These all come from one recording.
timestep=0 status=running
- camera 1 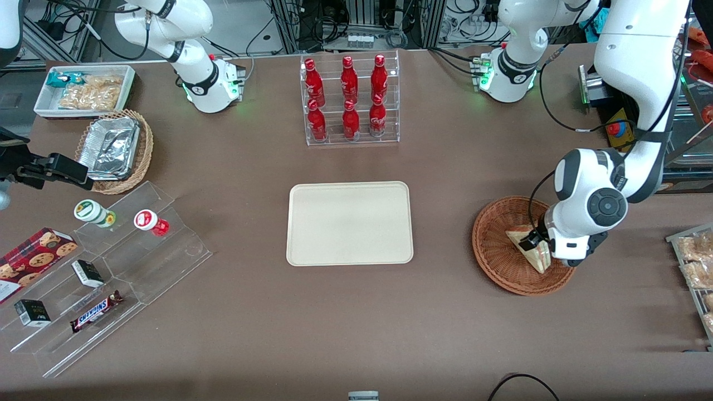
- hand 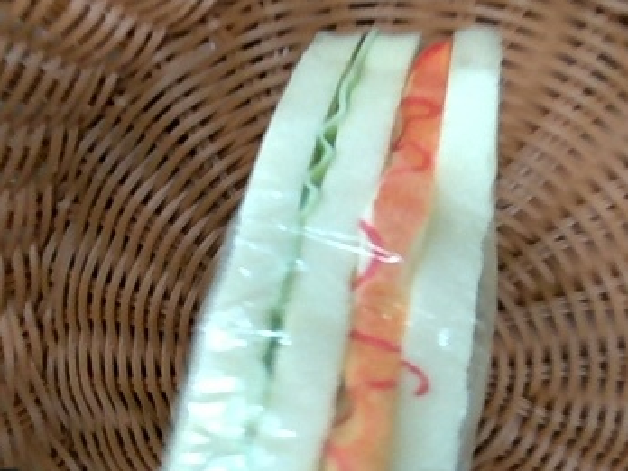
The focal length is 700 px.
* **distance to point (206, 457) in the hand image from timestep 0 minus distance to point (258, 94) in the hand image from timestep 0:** -8.4 centimeters.
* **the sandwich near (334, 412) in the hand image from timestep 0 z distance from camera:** 11.3 centimeters.
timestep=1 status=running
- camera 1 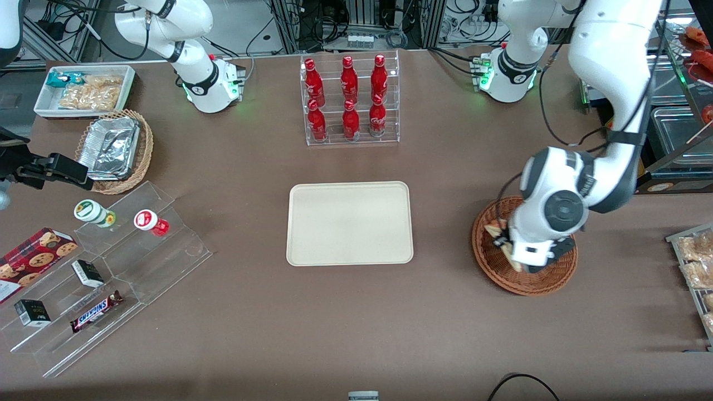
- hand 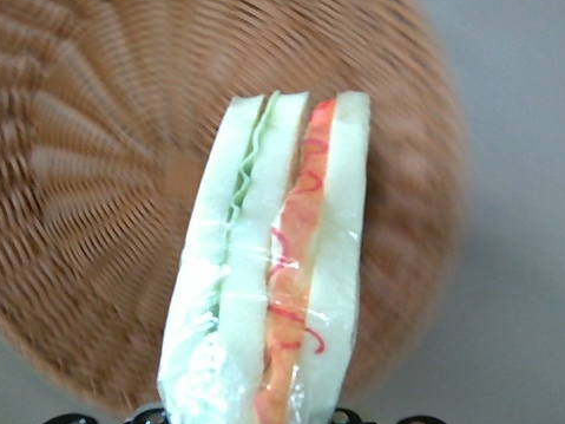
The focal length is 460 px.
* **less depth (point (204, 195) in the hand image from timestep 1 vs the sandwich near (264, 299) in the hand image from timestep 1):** The sandwich near (264, 299) in the hand image from timestep 1.
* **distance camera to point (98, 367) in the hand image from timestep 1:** 28.5 centimeters.
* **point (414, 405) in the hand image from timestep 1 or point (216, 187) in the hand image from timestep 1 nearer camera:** Point (216, 187) in the hand image from timestep 1.
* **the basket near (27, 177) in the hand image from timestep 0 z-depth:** 20.0 centimeters.
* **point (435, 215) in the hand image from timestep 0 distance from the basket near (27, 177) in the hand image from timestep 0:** 12.6 centimeters.
